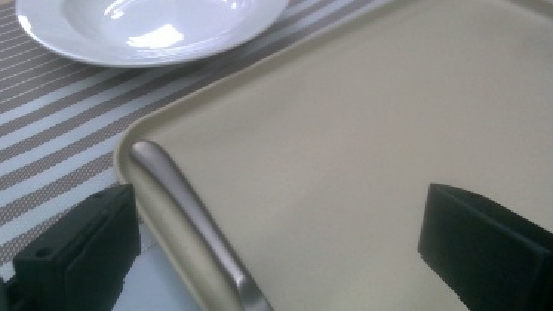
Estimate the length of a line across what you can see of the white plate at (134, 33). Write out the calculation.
True span ≈ 15.6 cm
Opposite edges: (28, 33), (260, 33)
Span in the image = 260 - 28 = 232 px
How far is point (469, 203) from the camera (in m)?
0.076
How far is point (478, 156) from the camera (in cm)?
20.0
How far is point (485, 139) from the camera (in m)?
0.207
